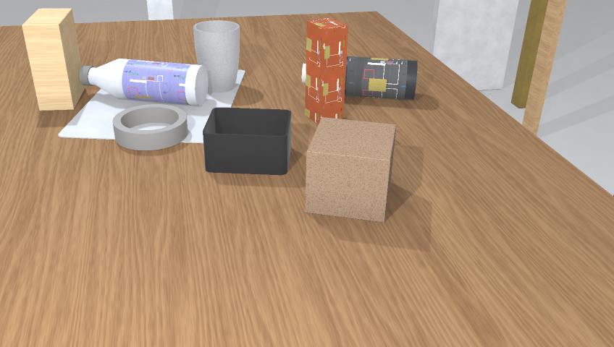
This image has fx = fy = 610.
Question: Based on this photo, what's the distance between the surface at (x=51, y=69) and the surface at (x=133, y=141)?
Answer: 0.19 m

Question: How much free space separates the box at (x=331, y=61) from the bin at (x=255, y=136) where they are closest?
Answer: 0.08 m

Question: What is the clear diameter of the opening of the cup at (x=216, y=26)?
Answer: 0.06 m

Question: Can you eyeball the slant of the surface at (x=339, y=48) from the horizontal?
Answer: 90°

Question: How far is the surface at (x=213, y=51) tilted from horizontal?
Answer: 87°

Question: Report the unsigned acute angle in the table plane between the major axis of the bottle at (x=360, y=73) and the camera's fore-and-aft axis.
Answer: 83°

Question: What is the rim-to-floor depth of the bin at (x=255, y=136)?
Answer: 0.05 m

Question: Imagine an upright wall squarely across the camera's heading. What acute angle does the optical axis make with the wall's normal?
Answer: 29°

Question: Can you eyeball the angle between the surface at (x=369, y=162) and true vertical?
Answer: 2°

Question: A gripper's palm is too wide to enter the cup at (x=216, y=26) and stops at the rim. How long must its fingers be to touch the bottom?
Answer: 0.10 m

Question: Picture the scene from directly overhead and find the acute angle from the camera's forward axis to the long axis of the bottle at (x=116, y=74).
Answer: 81°

